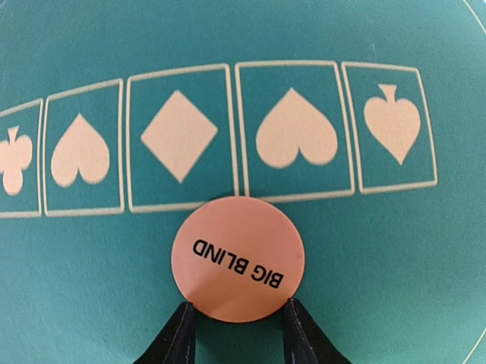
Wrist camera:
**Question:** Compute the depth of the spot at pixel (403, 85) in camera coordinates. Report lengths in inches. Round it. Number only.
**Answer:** 4

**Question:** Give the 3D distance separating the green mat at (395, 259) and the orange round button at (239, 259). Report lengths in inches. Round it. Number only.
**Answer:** 3

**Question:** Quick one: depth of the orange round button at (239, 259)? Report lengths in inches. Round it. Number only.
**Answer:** 4

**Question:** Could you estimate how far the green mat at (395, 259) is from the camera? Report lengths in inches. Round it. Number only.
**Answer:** 4

